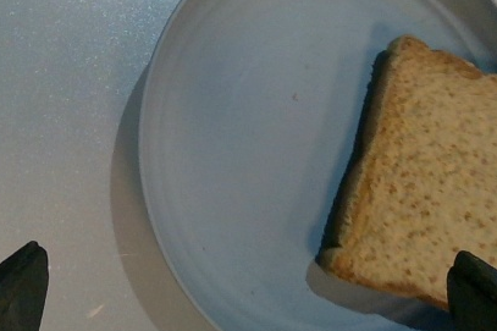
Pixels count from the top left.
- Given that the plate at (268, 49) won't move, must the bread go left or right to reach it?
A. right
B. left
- B
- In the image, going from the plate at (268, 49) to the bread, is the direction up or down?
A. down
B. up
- A
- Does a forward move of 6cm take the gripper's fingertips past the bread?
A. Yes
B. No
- B
